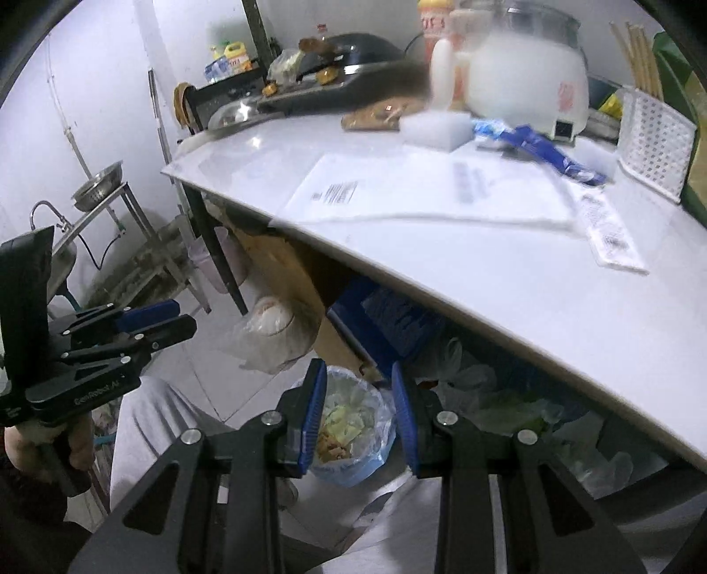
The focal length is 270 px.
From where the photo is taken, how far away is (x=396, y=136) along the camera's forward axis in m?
0.28

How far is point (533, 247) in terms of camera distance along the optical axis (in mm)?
127

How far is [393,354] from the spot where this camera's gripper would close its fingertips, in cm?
37.0

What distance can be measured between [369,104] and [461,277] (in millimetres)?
513

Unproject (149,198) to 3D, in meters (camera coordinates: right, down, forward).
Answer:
(-1.226, -0.569, 1.168)

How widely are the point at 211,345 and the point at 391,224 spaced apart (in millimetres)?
1145

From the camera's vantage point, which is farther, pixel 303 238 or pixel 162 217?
pixel 162 217

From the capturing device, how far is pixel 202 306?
1.18 meters

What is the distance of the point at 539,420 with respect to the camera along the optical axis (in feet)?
1.23

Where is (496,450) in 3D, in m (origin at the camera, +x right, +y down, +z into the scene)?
(0.042, 0.047, 0.064)

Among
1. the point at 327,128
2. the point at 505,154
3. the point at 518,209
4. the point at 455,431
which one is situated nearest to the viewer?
the point at 455,431

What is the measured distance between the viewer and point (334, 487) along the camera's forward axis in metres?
0.63

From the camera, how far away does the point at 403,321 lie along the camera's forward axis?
19.94 inches

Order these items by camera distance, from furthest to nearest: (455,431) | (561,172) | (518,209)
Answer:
(561,172) > (518,209) > (455,431)

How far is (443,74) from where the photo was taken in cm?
23.8

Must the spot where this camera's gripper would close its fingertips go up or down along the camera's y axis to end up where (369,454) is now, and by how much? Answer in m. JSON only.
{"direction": "down", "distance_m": 0.265}

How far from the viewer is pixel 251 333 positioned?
795 millimetres

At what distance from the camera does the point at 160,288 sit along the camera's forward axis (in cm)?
138.2

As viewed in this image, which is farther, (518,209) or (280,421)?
(518,209)

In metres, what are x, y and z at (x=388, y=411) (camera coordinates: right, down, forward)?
(0.061, 0.233, 0.506)

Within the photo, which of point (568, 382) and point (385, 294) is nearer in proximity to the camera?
point (568, 382)

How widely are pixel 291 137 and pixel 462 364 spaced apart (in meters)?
0.56

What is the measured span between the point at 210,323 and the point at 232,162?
100.1 cm

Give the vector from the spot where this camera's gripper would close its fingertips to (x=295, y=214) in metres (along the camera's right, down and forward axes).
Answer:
(-0.047, -0.096, 0.060)

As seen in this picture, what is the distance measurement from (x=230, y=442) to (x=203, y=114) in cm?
124.5

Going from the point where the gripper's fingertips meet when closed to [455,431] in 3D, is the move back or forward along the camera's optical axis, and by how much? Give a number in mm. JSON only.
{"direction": "back", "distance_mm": 60}

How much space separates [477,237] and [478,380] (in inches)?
18.60
